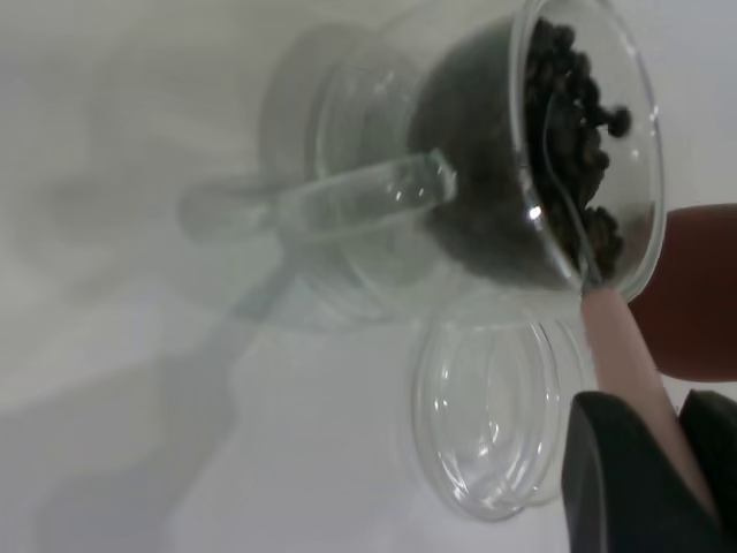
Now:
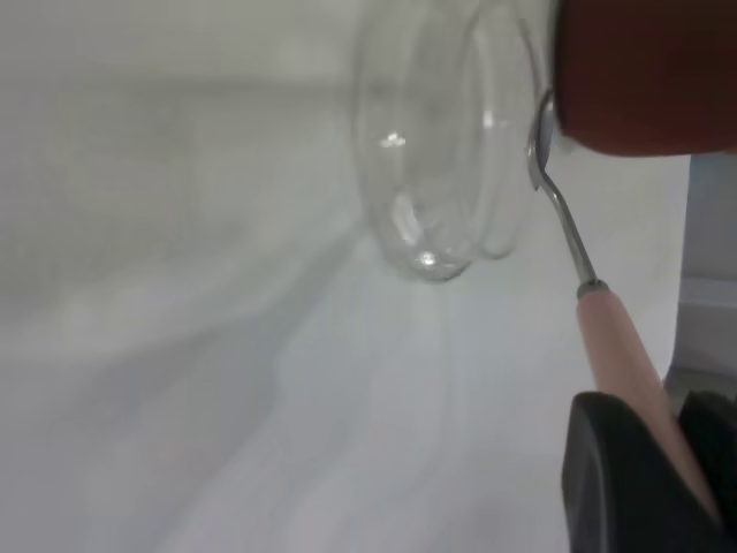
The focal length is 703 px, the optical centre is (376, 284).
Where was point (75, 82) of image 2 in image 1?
[212, 429]
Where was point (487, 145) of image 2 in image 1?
[553, 390]
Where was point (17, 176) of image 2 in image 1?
[176, 494]
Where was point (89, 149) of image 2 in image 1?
[219, 467]
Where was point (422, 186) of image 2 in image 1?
[484, 438]
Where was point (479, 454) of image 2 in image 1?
out of view
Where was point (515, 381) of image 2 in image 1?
out of view
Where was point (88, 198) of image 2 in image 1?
[217, 499]
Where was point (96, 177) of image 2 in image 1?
[222, 484]
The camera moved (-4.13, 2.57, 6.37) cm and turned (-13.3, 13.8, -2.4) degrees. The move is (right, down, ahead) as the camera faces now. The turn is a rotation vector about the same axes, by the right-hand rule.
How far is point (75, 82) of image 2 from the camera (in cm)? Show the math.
In image 1: (212, 429)
Lens distortion: small
Without the rotation = (212, 429) rotated by (13.3, -13.8, 2.4) degrees = (21, 257)
Parallax in y = 257 − 82 = 175 px
Pixels from centre = 257 − 284 = -27 px
Depth = (focal length × move down − pixels from centre × move ahead) ÷ parallax = (703 × 2.57 − (-27) × 6.37) ÷ 175 = (1806.71 − (-171.99)) ÷ 175 = 1978.7 ÷ 175 = 11.3 cm
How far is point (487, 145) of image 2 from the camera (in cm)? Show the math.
In image 1: (553, 390)
Lens distortion: small
Without the rotation = (553, 390) rotated by (13.3, -13.8, 2.4) degrees = (378, 228)
Parallax in x = 378 − 487 = -109 px
Pixels from centre = 378 − 376 = 2 px
Depth = (focal length × move right − pixels from centre × move ahead) ÷ parallax = (703 × (-4.13) − 2 × 6.37) ÷ (-109) = (-2903.39 − 12.74) ÷ (-109) = -2916.13 ÷ (-109) = 26.8 cm
